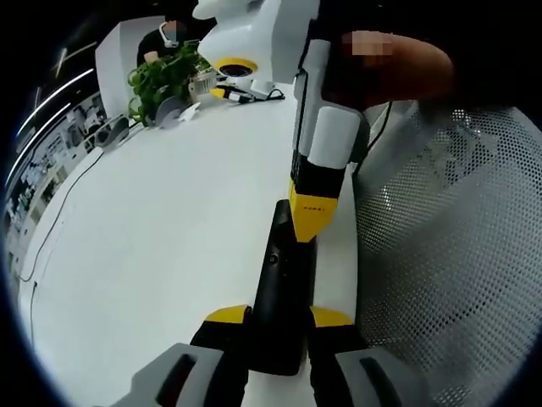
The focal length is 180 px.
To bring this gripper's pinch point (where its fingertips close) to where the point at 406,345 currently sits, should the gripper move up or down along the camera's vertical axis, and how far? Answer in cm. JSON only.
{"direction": "down", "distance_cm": 3.3}

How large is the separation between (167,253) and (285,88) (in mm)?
802

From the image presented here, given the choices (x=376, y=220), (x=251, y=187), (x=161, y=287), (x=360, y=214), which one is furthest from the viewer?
(x=251, y=187)

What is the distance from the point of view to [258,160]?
0.799ft

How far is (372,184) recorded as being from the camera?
0.577 ft

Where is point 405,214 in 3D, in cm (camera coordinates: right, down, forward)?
(10.1, -0.3, 11.9)

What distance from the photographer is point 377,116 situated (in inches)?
27.35

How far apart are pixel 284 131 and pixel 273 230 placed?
240 millimetres

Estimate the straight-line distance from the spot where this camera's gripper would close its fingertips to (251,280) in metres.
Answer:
0.024

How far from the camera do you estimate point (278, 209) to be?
16.8 centimetres

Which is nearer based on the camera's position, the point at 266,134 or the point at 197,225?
the point at 197,225

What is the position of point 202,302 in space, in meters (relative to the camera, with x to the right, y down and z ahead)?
(-0.062, 0.067, 0.122)

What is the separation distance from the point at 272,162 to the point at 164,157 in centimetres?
21.3

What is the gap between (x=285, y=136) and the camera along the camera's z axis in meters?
0.296

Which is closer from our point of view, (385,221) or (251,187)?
(385,221)

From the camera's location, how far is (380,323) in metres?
0.100

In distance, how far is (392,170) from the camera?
14.7 cm

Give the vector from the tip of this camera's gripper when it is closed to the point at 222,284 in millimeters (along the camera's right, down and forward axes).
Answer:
(-45, 3, 8)

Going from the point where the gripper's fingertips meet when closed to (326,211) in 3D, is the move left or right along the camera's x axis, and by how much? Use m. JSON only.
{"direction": "right", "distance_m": 0.031}

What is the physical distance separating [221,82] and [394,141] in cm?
61.5

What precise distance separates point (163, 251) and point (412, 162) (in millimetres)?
249

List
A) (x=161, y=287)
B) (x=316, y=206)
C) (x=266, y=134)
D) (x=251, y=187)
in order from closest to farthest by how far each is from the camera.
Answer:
(x=316, y=206)
(x=161, y=287)
(x=251, y=187)
(x=266, y=134)

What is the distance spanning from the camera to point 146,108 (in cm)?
37.2

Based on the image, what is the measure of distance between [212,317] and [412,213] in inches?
6.09

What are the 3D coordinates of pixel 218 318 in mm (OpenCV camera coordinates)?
(-34, 56, 84)

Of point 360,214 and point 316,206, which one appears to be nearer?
point 316,206

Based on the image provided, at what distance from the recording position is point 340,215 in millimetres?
179
